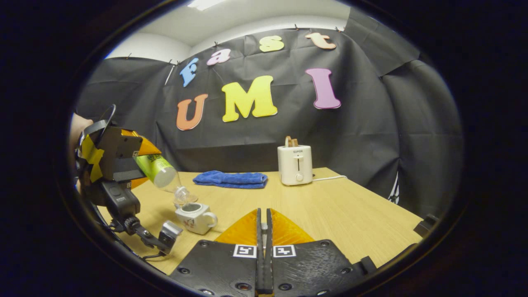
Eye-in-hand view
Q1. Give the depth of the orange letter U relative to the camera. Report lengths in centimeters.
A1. Close to 88.0 cm.

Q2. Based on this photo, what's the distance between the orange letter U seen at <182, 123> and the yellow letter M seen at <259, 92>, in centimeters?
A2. roughly 66.5 cm

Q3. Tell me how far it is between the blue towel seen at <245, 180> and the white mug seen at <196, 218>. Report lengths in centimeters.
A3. Close to 32.9 cm.

